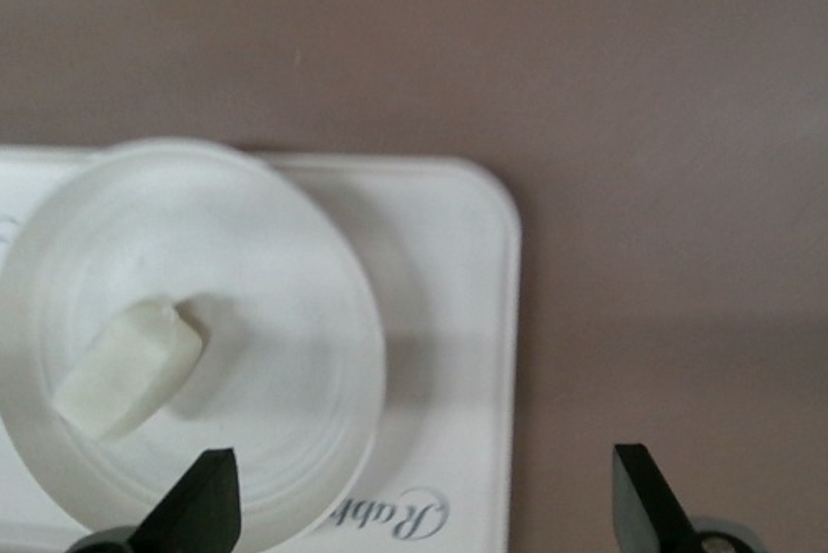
A grasp on the bun requires a jaw opening of about 0.04 m.
The distance separating the tray near (456, 320) and the plate near (268, 240) is roughly 0.10 m.
The estimated depth of the plate from the camera is 0.30 m.
The camera is separated from the tray by 0.30 m.
